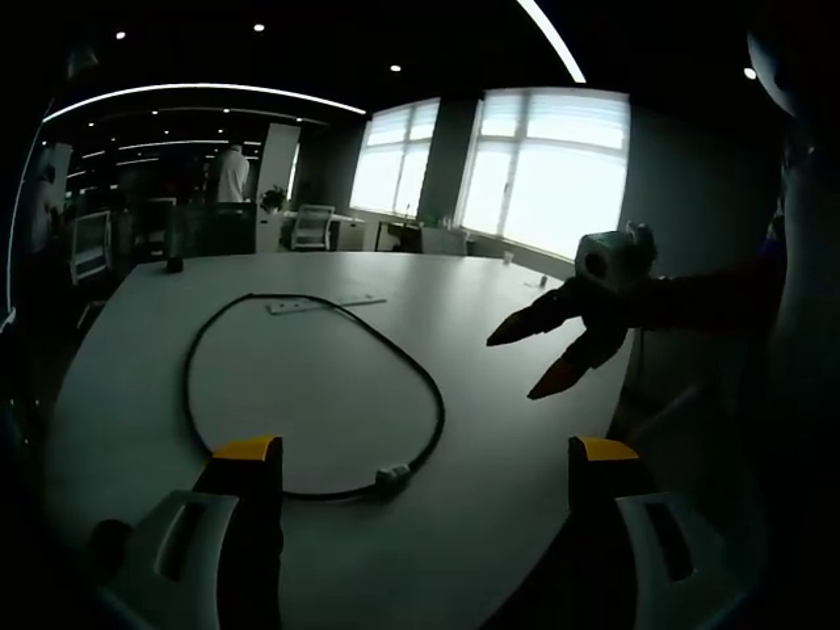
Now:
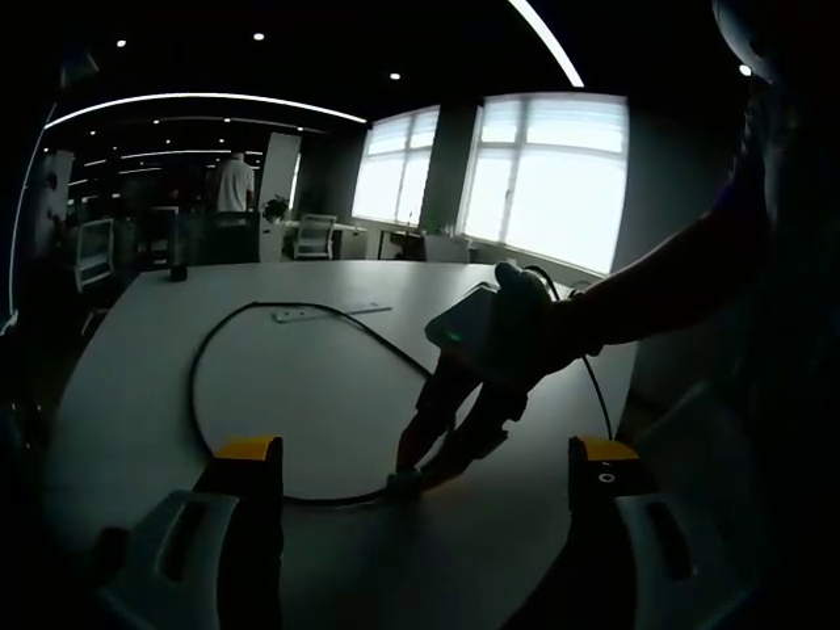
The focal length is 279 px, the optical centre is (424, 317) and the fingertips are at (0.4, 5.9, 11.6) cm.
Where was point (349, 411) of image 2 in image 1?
[343, 404]
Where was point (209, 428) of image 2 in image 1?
[204, 422]
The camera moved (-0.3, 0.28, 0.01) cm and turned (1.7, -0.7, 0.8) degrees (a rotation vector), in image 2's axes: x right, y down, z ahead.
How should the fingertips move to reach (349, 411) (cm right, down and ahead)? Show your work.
Match in image 1: (343, 404)
Lens distortion: small
Corrected for the turn = (343, 404) rotated by (-1.7, 0.7, -0.8) degrees = (347, 414)
Parallax in y = 414 - 411 = 3 px, too small to triangulate
Depth by eye ~ 31.7 cm
Right of the camera ~ -9.1 cm
Down from the camera ~ 11.4 cm
Offset = (right, down, depth) - fingertips = (-9.1, 11.4, 31.7) - (0.4, 5.9, 11.6) = (-9.5, 5.5, 20.1) cm
Is that point where the fingertips would close? no
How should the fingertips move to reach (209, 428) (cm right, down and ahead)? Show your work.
Match in image 1: (204, 422)
Lens distortion: too large to triangulate
Depth by eye ~ 22.0 cm
Right of the camera ~ -23.7 cm
Down from the camera ~ 12.2 cm
Offset = (right, down, depth) - fingertips = (-23.7, 12.2, 22.0) - (0.4, 5.9, 11.6) = (-24.1, 6.3, 10.4) cm
Is that point where the fingertips would close? no
